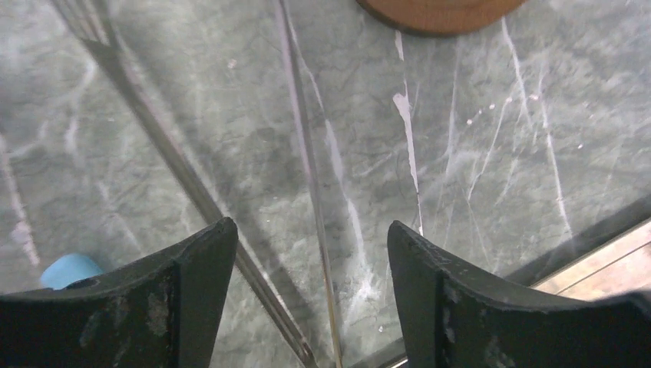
1. If a left-to-right scan line sweeps across the photo, does it pass the gripper after or before the pale blue handle?
after
2. Splitting the image down the middle and listing items per half, on which half's list, right or left, does the pale blue handle appear?
left
